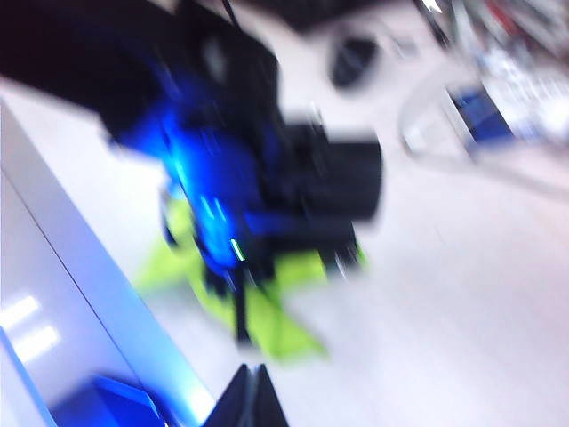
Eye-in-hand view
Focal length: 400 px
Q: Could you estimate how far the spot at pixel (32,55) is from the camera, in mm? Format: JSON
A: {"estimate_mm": 123}
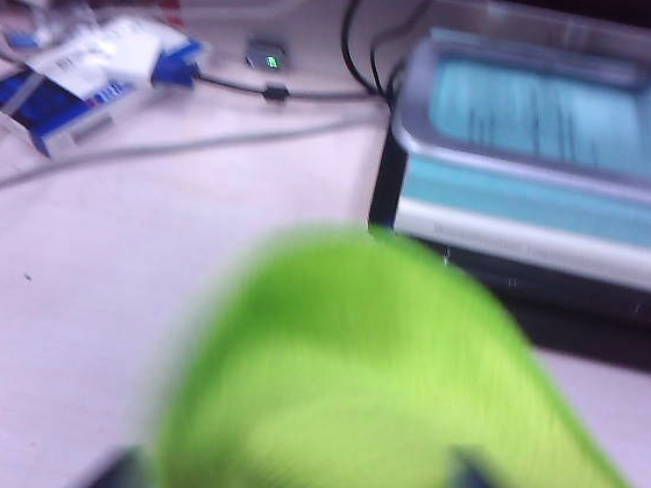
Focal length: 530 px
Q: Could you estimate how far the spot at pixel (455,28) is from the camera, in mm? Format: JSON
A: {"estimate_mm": 452}
